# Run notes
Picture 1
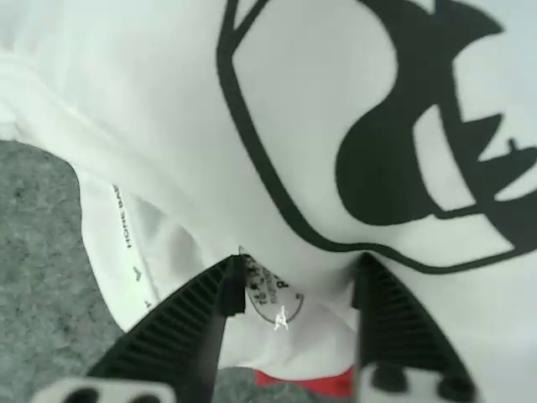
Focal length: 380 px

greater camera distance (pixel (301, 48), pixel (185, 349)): pixel (301, 48)
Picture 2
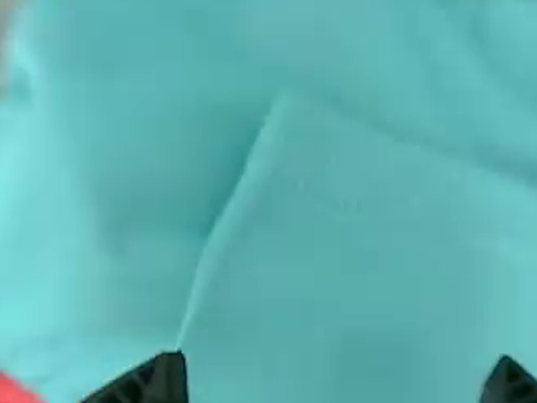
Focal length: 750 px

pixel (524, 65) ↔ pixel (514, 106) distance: 0.01 meters
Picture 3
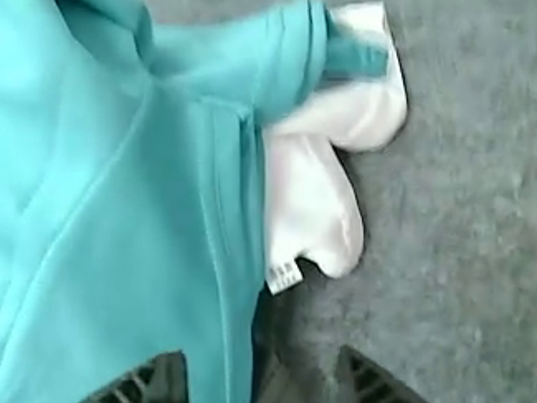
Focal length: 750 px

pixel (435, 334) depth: 0.28 meters
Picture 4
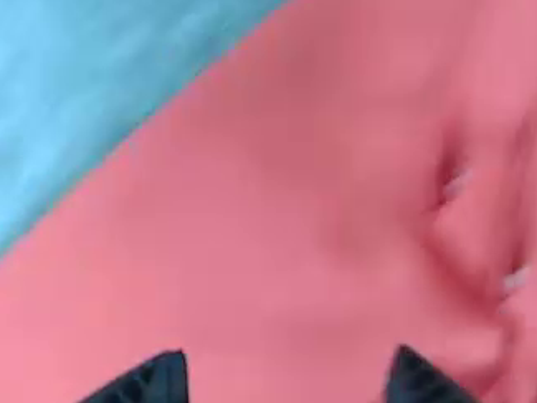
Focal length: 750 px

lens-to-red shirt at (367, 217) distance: 0.19 meters
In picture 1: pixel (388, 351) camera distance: 0.09 meters
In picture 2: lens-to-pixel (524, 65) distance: 0.18 meters
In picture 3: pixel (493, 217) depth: 0.29 meters
